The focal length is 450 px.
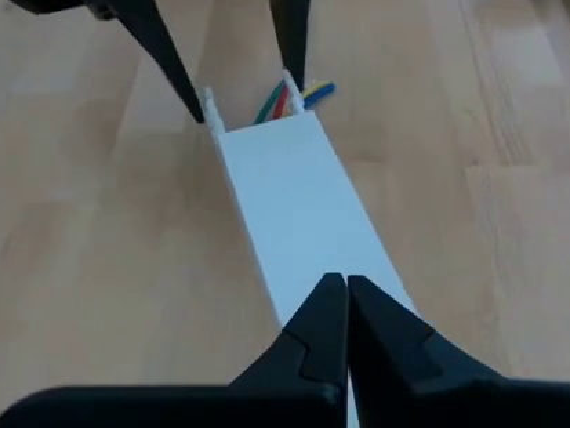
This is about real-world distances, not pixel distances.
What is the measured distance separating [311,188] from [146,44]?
0.107 m

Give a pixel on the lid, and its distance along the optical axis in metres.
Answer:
[307,229], 0.184 metres

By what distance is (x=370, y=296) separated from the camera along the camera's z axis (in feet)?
0.297

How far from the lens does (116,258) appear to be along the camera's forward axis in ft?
0.800

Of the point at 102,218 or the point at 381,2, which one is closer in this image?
the point at 102,218

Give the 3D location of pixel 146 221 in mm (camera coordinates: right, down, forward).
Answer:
(-78, 4, 256)

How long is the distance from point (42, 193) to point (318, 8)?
24.9 centimetres

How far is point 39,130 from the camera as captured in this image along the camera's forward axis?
29.9 cm

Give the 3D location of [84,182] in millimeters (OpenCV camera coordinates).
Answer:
(-120, -18, 273)

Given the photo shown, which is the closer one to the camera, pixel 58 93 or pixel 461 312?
pixel 461 312

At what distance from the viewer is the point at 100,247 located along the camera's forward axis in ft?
0.814

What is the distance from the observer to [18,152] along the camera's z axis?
288 mm

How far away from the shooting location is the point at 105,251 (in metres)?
0.246

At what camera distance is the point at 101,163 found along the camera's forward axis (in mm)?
281

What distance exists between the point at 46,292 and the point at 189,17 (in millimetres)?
241

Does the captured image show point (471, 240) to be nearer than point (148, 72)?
Yes

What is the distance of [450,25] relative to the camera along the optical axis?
1.143ft

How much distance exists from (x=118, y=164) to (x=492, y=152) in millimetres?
231
